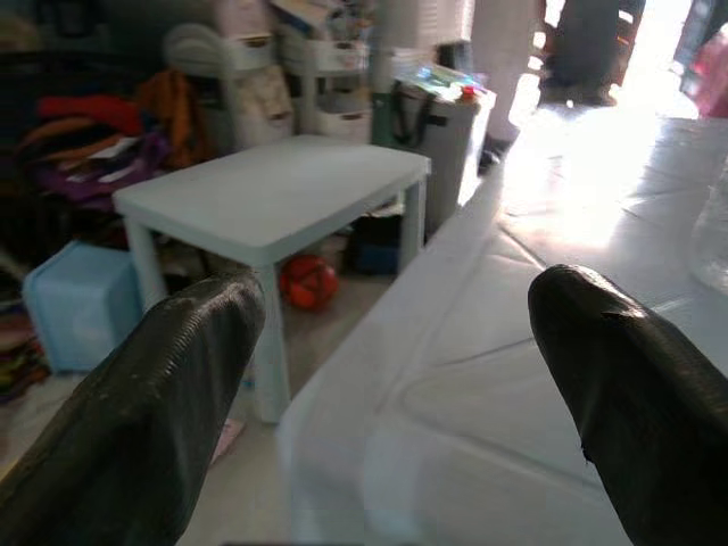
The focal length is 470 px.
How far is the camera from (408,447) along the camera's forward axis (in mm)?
144

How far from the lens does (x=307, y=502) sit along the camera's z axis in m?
0.155

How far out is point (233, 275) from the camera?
0.096 metres

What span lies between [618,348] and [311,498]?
118mm

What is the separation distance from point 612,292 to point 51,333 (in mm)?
1323

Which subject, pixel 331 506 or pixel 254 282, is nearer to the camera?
pixel 254 282

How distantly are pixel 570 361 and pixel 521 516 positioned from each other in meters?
0.065

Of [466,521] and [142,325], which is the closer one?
[142,325]

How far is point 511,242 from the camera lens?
28.2 cm

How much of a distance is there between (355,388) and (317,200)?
36.45 inches

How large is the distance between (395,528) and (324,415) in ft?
0.132

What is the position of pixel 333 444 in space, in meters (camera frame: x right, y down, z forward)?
(-0.011, 0.055, 0.148)

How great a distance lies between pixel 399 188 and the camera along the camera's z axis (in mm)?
1244

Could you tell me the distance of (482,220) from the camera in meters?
0.309

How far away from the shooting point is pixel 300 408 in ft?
0.524

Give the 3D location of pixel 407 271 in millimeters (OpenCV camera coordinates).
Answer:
(20, 0, 240)

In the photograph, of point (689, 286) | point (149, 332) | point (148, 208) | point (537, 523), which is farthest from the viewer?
point (148, 208)

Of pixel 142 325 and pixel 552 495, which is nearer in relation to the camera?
pixel 142 325

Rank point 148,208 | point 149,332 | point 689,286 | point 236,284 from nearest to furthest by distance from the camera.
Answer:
point 149,332, point 236,284, point 689,286, point 148,208

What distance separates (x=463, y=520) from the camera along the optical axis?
0.423ft

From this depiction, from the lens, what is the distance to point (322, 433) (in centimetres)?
15.1

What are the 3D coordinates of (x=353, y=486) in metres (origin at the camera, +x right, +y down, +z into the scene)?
(-0.005, 0.067, 0.144)

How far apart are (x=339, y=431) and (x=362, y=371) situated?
0.028 meters
